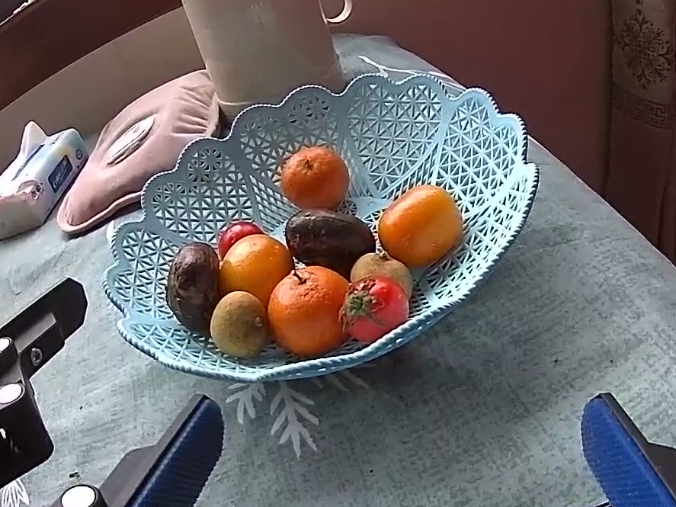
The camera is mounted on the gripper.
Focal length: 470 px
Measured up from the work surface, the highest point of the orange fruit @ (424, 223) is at 3.7 cm.
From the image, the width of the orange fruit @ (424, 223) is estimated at 3.9 cm.
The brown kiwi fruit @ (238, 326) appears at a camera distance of 18.4 cm.
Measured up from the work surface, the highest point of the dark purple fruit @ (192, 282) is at 5.8 cm.
